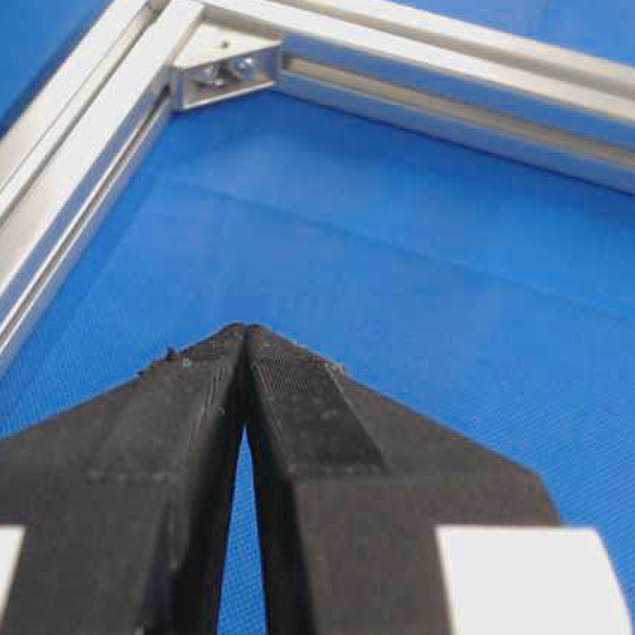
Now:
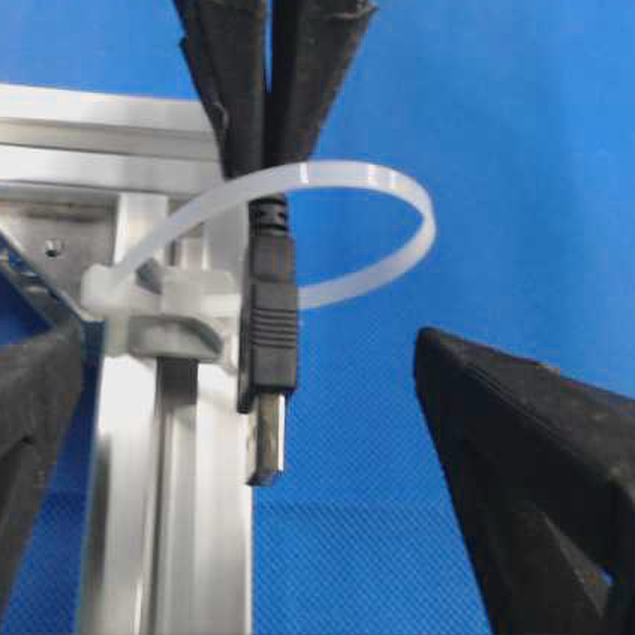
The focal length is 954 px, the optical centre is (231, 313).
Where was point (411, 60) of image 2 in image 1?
out of view
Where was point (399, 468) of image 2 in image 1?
out of view
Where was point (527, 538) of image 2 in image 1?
on the gripper
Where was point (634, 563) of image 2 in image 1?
on the gripper
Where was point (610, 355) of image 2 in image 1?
out of view
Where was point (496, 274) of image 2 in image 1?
out of view
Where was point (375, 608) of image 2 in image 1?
out of view
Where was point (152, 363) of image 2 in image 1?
out of view
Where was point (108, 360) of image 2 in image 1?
out of view
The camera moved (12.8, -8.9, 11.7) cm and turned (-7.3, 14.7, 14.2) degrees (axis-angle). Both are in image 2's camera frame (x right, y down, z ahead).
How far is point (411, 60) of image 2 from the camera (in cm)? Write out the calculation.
In image 1: out of view, so can't triangulate
Depth ≈ 27.5 cm
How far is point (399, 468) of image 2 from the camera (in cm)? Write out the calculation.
In image 1: out of view, so can't triangulate
Depth ≈ 20.6 cm
